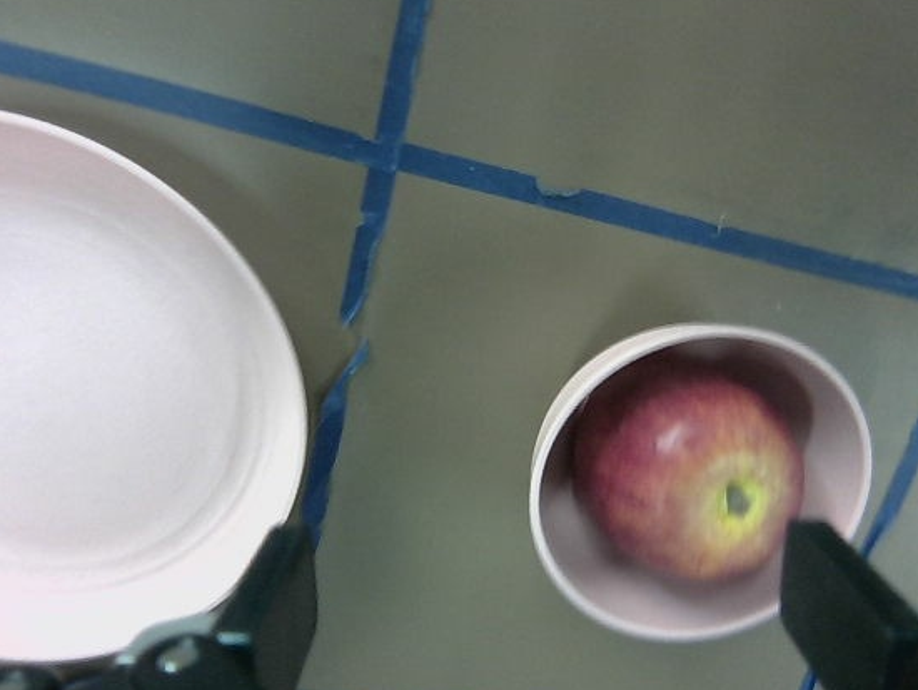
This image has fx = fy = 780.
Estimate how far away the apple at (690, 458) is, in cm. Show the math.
Actual span ≈ 7.0 cm
Opposite edges: (633, 563), (732, 382)
Apparent span = √((732 - 633)² + (563 - 382)²) = 206 px
Distance = focal length × actual span / apparent span = 780 × 7.0 / 206 = 26.5 cm
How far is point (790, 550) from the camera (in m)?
0.142
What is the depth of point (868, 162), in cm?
29.0
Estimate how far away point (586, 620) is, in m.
0.338
